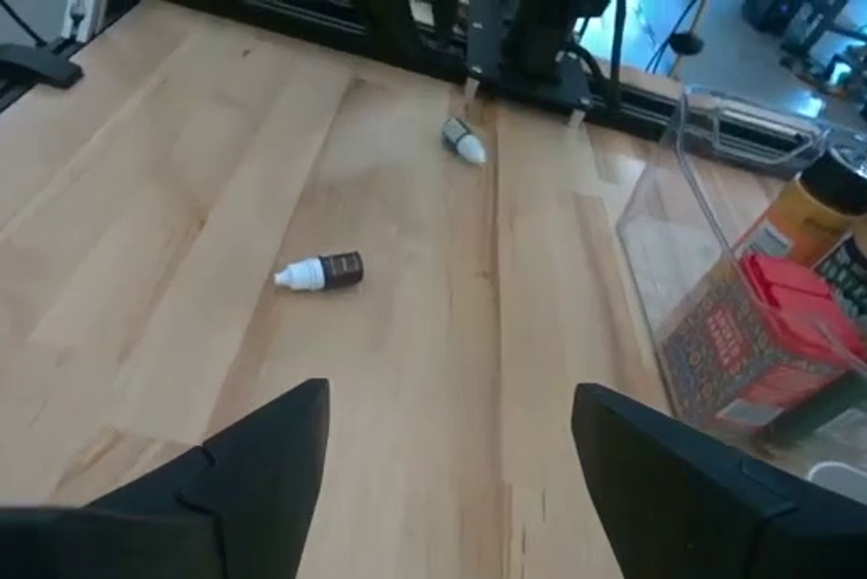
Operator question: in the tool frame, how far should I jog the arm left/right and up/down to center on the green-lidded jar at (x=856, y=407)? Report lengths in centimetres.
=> 20.4 cm right / 8.1 cm down
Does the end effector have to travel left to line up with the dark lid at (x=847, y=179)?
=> no
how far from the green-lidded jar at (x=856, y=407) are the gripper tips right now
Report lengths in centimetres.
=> 25.6 cm
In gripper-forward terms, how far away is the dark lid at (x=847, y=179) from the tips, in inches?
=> 9.1 in
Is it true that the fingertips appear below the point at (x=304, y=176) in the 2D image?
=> yes
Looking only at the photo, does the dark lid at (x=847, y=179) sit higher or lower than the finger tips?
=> higher
